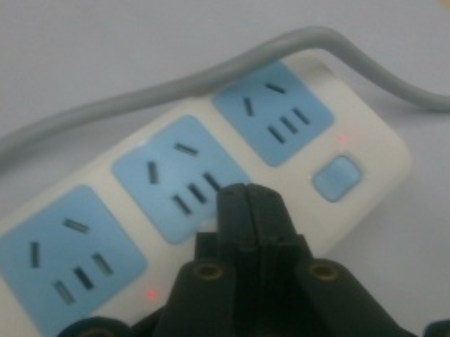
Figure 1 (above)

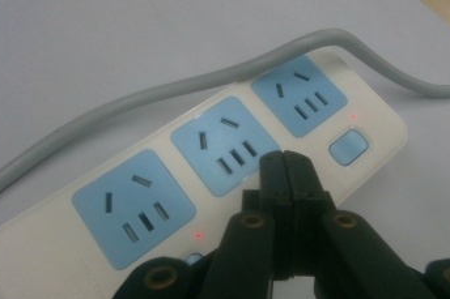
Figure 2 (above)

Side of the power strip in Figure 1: left.
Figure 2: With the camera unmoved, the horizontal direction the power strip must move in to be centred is left.
